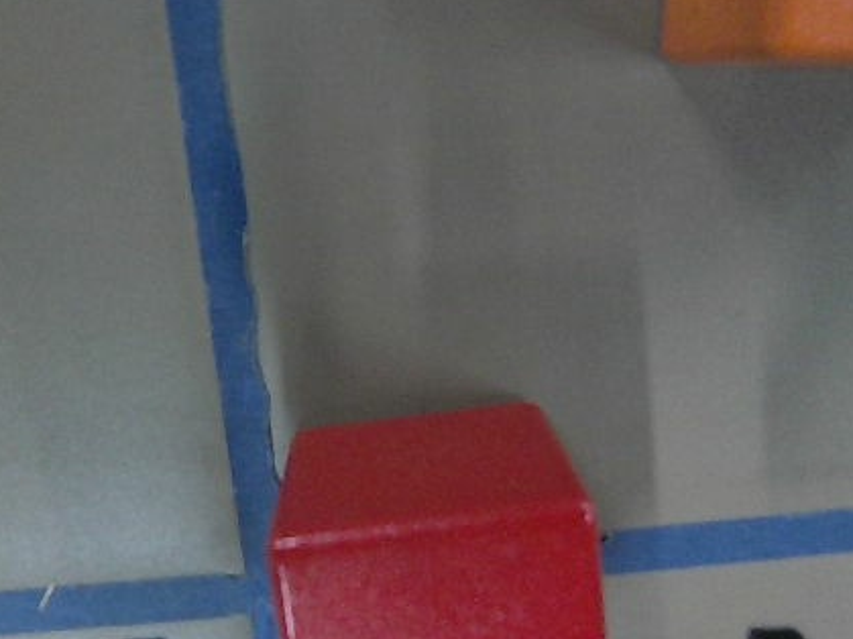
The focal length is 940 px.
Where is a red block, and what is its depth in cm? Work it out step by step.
Position in the image: (438, 572)
Edges: (283, 625), (599, 587)
Apparent size = sqrt((599 - 283)^2 + (625 - 587)^2) = 318 px
Actual size: about 4.7 cm
Depth = focal length * actual size / apparent size = 940 * 4.7 / 318 = 13.9 cm
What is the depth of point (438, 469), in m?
0.157
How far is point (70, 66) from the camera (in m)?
0.169
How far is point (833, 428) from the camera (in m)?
0.187
